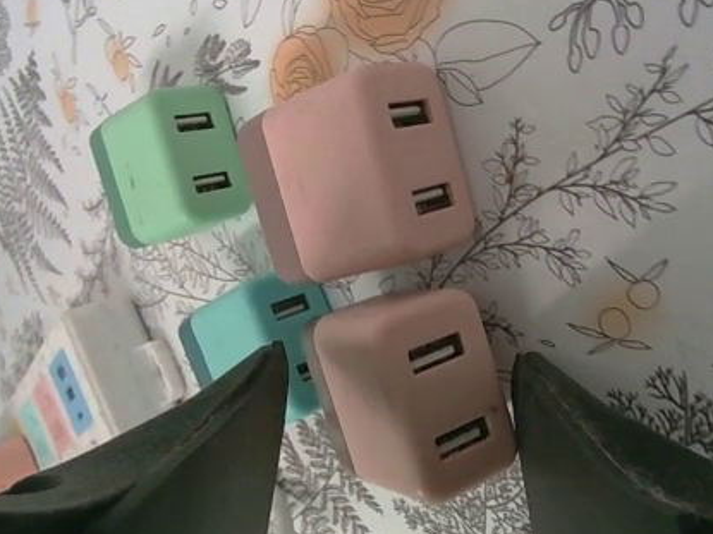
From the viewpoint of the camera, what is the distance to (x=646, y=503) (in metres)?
0.065

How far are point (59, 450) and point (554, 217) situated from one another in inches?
11.37

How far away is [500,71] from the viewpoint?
0.441 feet

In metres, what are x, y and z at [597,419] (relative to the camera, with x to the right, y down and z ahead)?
(0.036, 0.023, 0.098)

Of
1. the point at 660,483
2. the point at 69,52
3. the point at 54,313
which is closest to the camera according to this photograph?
the point at 660,483

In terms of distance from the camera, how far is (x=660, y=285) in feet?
0.394

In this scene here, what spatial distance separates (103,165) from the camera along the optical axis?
8.58 inches

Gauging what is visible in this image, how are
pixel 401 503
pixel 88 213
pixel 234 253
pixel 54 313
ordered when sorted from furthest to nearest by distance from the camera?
pixel 54 313 → pixel 88 213 → pixel 234 253 → pixel 401 503

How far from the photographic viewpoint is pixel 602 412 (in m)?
0.101

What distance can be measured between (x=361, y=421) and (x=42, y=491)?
0.262 feet

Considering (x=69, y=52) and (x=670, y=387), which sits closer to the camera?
(x=670, y=387)

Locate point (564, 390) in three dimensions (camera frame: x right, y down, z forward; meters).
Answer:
(0.035, 0.021, 0.112)

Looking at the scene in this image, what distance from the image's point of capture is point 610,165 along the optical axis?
0.399ft

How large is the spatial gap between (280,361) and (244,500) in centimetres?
3.6

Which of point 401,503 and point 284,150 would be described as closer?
point 284,150

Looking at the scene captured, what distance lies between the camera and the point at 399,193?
0.133m

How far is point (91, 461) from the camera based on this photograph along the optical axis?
88 mm

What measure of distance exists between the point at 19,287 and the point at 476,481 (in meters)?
0.364

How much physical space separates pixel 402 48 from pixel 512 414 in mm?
85

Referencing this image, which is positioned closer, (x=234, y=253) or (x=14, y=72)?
(x=234, y=253)

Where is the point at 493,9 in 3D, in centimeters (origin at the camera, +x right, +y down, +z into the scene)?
(2.7, -5.1, 13.2)

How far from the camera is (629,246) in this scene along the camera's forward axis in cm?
12.3
